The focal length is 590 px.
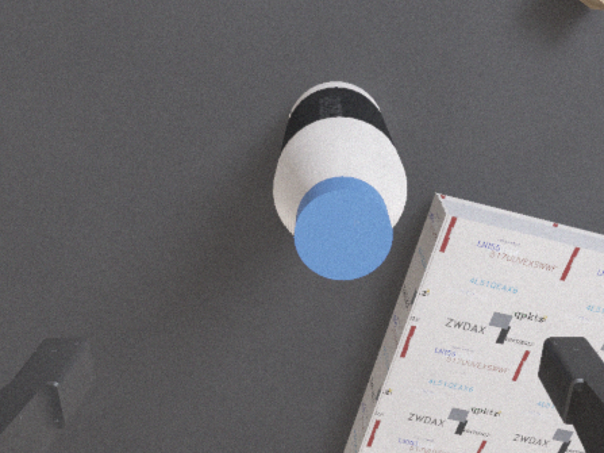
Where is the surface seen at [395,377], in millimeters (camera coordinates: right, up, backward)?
(52, -84, -319)

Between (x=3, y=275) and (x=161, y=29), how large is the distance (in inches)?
6.51

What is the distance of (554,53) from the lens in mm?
280

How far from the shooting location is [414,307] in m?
0.302

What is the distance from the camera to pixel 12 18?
11.23 inches

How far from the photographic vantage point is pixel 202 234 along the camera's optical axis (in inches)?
12.77

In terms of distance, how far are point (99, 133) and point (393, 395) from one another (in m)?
0.209

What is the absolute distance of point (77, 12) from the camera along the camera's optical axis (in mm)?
283

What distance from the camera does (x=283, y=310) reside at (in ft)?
1.120

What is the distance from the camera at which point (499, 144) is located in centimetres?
29.8

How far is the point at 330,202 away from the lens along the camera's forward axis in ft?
0.571

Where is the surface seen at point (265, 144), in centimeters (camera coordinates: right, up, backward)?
(-1.8, 4.2, -30.3)

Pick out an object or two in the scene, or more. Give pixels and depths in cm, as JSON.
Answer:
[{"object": "bottle", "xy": [339, 181], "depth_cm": 17.9}, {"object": "book", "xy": [477, 398], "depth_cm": 32.3}]
